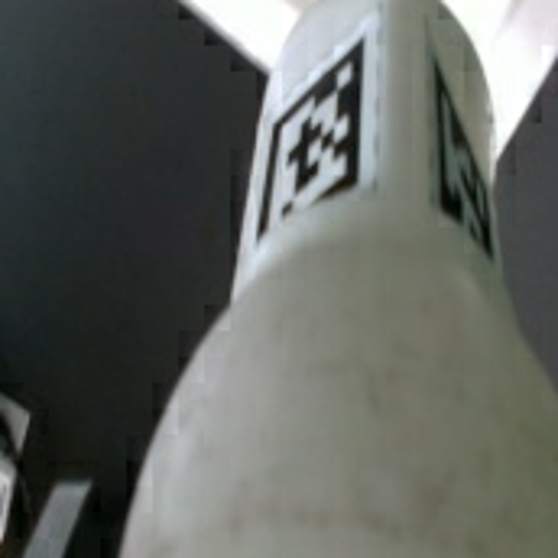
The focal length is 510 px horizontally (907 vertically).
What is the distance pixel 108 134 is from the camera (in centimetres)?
28.2

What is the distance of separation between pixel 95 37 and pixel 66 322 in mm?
138

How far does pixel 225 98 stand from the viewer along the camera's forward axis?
0.261m

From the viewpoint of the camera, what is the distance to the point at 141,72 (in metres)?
0.263

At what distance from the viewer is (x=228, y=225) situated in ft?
0.973

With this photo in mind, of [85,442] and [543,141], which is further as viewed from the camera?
[85,442]

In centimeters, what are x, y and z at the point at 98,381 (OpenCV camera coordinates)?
(-12.8, 4.1, 37.8)

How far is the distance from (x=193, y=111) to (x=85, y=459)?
231mm

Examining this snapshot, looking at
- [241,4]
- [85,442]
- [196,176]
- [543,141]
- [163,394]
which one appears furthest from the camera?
[85,442]

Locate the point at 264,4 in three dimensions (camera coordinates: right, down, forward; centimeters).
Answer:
(-0.6, -6.2, 20.4)

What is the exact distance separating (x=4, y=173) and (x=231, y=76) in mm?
145

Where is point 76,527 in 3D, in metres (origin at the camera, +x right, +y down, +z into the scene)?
(-0.037, 0.026, 0.098)

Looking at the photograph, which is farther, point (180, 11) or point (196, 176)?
point (196, 176)

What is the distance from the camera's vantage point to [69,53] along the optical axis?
0.265 metres

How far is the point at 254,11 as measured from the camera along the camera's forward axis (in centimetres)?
20.6

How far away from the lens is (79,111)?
0.279m

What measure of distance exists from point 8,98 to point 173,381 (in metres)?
0.145

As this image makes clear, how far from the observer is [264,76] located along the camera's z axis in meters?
0.252

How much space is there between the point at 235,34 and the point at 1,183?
0.175 m

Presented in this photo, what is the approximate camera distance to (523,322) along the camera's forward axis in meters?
0.293

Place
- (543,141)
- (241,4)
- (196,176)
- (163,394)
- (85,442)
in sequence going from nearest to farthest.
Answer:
(241,4) < (543,141) < (196,176) < (163,394) < (85,442)
